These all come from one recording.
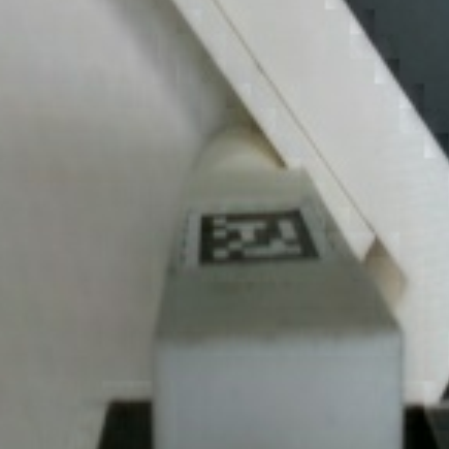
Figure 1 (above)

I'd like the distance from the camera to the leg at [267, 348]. About 6.1 centimetres.
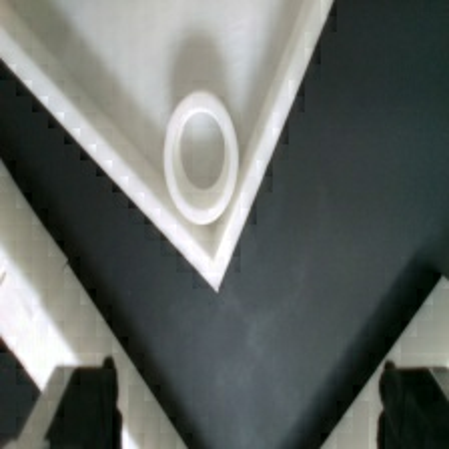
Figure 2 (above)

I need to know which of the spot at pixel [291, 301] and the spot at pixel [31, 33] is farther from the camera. The spot at pixel [291, 301] lies farther out.
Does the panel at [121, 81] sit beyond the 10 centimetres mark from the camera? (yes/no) yes
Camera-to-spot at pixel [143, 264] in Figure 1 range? The camera is 15.8 centimetres from the spot at pixel [143, 264] in Figure 1.
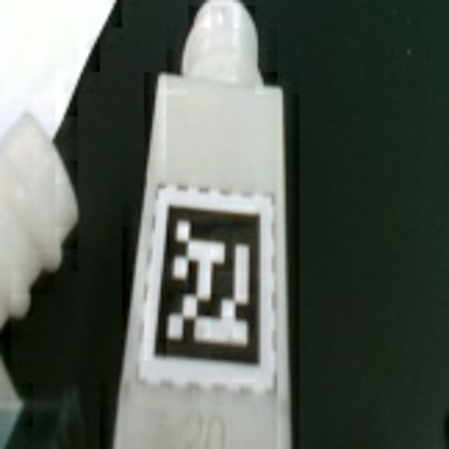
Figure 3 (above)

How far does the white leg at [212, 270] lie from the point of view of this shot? The camera is 8.8 centimetres from the white leg at [212, 270].
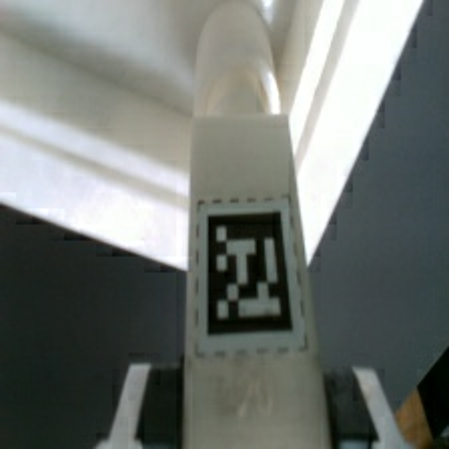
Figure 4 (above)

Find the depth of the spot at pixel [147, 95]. Roughly 13.9 centimetres from the viewpoint.
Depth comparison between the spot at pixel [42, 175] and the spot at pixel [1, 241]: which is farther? The spot at pixel [1, 241] is farther.
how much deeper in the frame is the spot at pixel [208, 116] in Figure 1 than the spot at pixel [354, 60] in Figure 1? 2.8 centimetres.
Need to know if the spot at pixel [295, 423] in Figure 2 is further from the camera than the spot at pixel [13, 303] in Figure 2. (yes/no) yes
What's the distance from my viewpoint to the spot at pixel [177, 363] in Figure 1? Close to 6.1 centimetres.
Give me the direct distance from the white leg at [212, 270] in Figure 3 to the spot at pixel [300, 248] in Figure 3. Estimated: 4.6 centimetres.
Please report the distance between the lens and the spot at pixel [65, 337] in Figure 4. 20.7 centimetres or so.
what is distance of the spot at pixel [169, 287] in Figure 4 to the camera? 19.3 centimetres.
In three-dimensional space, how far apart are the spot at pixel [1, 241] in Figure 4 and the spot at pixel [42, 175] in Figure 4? They're about 7.4 centimetres apart.
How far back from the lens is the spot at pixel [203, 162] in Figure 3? Approximately 9.8 centimetres.
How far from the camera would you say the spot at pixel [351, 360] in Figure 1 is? Around 6.1 centimetres.
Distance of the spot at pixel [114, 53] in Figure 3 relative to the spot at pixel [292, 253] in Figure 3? approx 7.3 centimetres
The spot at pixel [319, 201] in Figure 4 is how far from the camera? Around 13.5 centimetres.
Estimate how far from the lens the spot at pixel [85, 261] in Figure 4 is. Estimated at 18.1 centimetres.
